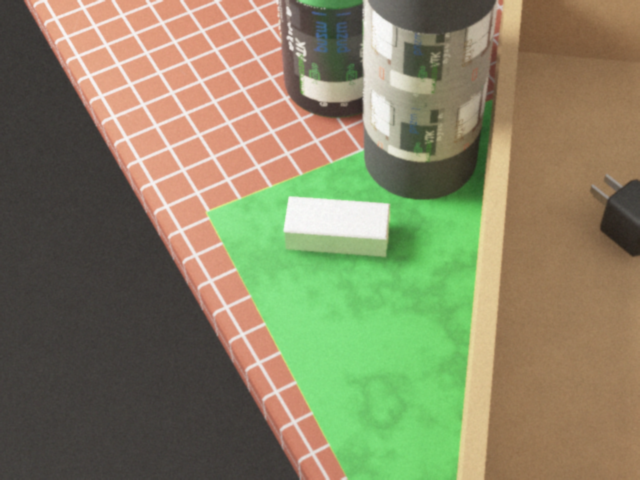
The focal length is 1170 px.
Can I get the width of the block @ (337,226)? I need it in millimetres. A rough figure will do. Answer in JSON. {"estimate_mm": 32}
Give the true size of the block @ (337,226) along its longest axis. I need it in millimetres. A rough figure will do. Answer in JSON. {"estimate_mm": 63}
